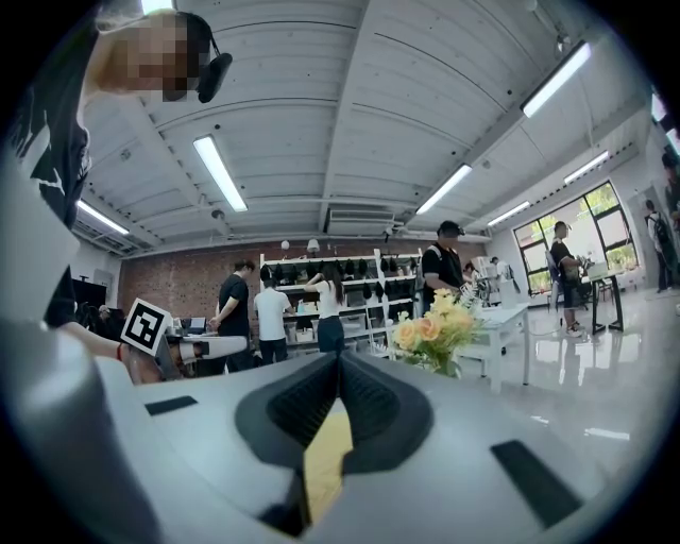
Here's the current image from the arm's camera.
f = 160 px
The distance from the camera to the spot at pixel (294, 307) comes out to 2.6 m.
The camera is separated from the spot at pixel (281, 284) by 2.5 m.
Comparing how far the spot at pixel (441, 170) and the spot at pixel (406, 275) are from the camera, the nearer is the spot at pixel (441, 170).
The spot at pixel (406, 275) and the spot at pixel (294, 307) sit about 2.1 m from each other.
